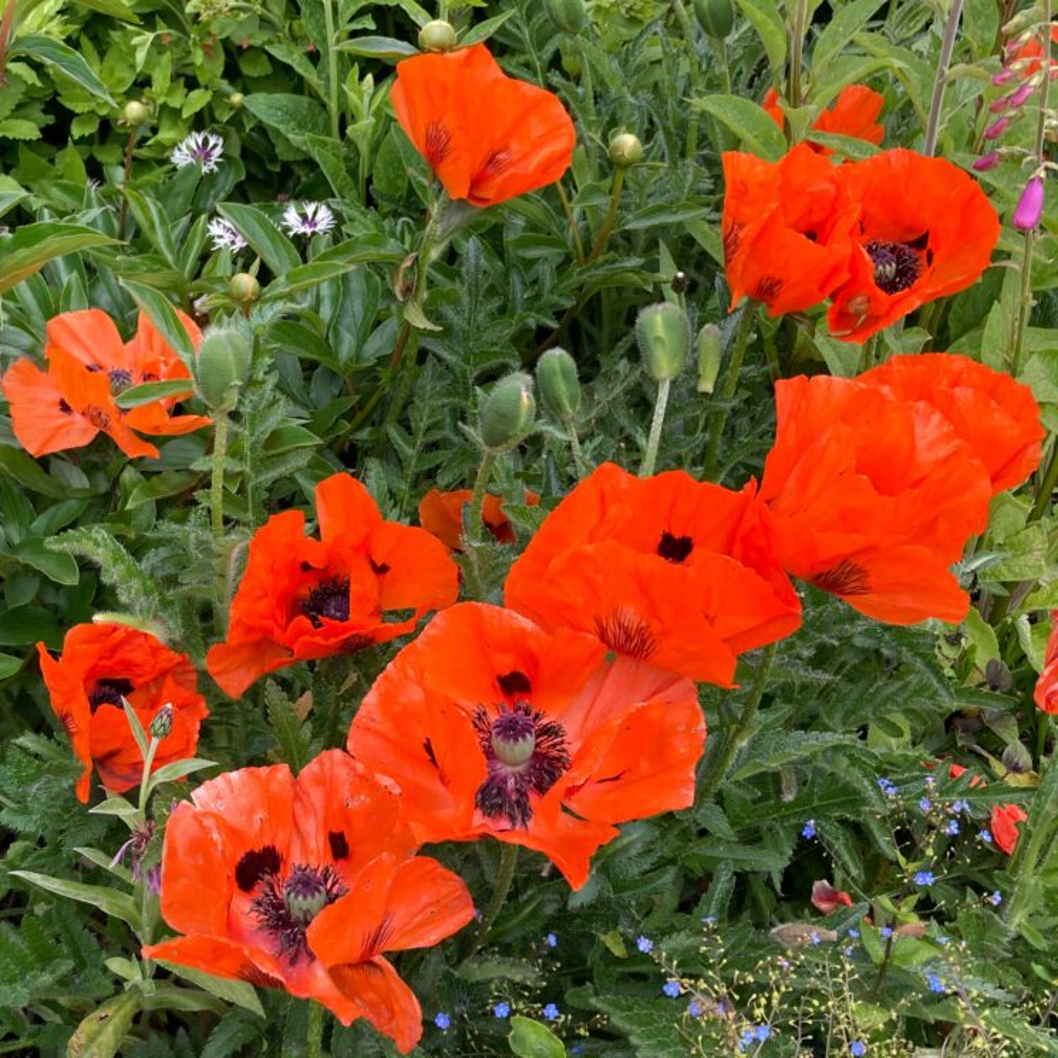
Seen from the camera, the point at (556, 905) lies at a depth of 35 inches.
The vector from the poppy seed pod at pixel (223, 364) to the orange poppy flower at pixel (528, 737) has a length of 7 inches.
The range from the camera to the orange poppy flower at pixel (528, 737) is 30 inches.
